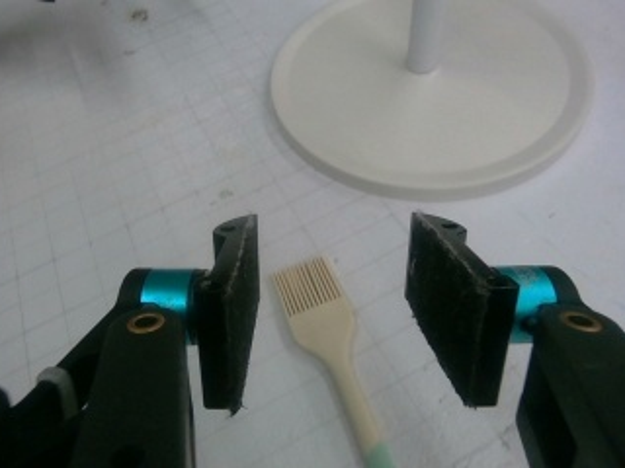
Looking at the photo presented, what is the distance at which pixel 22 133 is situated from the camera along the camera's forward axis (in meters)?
0.32

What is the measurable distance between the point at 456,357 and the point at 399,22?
303 mm

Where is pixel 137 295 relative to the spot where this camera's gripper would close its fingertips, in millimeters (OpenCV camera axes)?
(-37, 6, -33)

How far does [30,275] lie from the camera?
0.809 feet

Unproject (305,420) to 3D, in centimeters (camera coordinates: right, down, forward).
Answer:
(-0.3, 8.5, 19.3)

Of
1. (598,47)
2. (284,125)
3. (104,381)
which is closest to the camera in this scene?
(104,381)

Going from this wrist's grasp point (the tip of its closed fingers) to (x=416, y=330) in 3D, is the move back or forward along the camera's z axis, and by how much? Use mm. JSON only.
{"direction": "forward", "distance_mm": 96}

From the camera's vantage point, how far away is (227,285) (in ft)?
0.25

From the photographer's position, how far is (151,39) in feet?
1.18

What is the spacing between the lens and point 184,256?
24.3cm

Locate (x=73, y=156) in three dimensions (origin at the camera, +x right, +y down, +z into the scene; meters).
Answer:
(-0.172, -0.056, 0.295)

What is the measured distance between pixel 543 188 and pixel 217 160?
0.20 metres

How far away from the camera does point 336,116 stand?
0.903 ft

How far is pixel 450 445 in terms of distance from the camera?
0.599 ft

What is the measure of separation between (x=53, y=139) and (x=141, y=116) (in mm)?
69

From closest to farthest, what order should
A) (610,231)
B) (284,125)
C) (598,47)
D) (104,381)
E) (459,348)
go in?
(104,381)
(459,348)
(610,231)
(284,125)
(598,47)

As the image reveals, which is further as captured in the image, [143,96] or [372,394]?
[143,96]

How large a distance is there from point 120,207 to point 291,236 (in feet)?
0.38

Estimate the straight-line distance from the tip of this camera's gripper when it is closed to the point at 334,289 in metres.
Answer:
0.11

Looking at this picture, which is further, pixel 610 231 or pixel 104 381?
pixel 610 231

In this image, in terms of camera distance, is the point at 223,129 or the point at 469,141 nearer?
the point at 469,141

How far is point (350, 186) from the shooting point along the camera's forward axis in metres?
0.26

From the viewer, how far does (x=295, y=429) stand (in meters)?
0.19

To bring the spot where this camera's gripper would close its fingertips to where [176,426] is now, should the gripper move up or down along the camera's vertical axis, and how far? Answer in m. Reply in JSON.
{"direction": "down", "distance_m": 0.017}

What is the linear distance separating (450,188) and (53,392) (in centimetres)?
21.4

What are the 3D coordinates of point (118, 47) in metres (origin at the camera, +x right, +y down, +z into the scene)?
(-0.170, -0.163, 0.360)

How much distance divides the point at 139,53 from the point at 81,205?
15.7 centimetres
